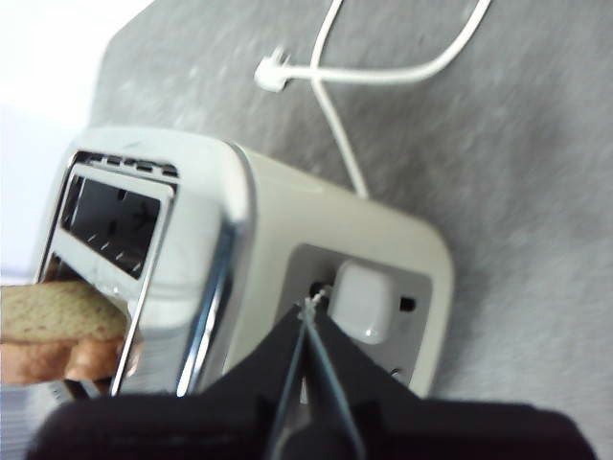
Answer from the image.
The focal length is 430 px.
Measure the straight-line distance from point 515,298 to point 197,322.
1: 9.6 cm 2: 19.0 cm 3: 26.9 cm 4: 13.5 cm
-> 2
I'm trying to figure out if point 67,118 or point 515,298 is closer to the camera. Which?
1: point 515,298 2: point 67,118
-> 1
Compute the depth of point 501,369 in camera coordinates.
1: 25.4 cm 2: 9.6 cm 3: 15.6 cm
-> 1
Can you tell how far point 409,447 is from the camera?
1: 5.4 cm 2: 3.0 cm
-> 1
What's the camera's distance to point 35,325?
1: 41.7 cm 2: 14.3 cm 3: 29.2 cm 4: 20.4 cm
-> 4
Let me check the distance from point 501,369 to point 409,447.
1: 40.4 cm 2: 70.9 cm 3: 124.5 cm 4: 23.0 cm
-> 4
